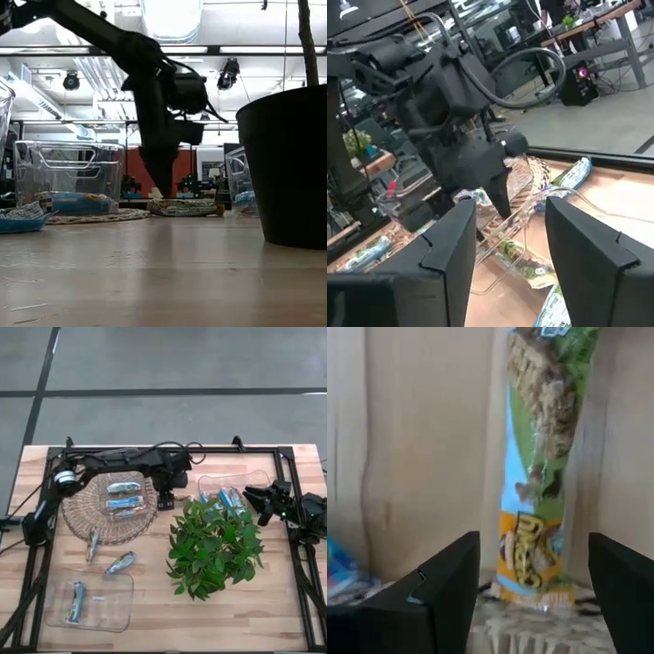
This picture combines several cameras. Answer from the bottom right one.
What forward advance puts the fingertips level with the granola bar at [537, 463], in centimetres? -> In the pointing direction, the distance still to close between the jaws and the granola bar at [537, 463] is 1.3cm.
